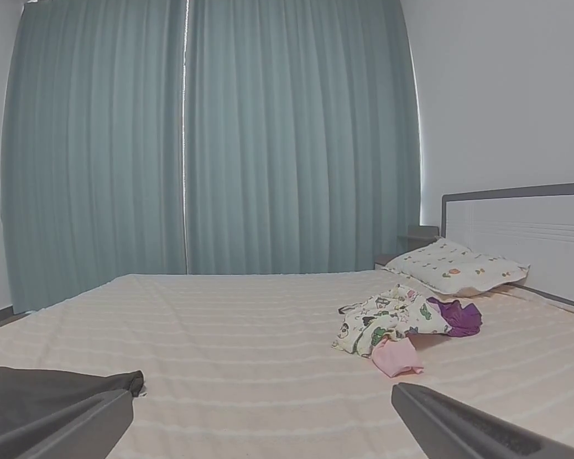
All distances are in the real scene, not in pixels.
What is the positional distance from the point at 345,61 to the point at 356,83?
0.183 meters

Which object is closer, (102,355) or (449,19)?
(102,355)

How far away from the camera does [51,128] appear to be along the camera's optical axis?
173.9cm

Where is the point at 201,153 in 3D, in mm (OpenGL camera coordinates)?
(-574, 525, -1881)

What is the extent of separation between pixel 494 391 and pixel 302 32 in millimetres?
2298

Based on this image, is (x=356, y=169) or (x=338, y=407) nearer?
(x=338, y=407)

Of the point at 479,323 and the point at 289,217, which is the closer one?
the point at 479,323

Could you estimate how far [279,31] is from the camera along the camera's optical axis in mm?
1896

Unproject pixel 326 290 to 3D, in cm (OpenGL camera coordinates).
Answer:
(17.9, -26.8, -126.5)

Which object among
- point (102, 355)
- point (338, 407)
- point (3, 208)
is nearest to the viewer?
point (338, 407)

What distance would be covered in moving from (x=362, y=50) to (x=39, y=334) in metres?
2.473

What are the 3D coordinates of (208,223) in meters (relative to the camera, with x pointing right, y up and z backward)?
(-0.535, 0.047, -1.912)

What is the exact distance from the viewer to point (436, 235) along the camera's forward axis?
5.868ft

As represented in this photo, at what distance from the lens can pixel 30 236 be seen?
1760 mm

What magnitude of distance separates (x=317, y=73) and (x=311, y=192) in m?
0.864

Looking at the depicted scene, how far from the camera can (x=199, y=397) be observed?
456 mm

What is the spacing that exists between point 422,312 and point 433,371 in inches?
7.02

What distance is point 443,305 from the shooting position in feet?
2.716

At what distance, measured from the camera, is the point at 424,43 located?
177.0 centimetres

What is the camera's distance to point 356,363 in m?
0.601

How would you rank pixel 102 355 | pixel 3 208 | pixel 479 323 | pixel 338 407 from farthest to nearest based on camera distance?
pixel 3 208
pixel 479 323
pixel 102 355
pixel 338 407

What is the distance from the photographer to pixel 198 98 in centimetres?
185.2

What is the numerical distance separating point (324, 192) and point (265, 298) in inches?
41.96
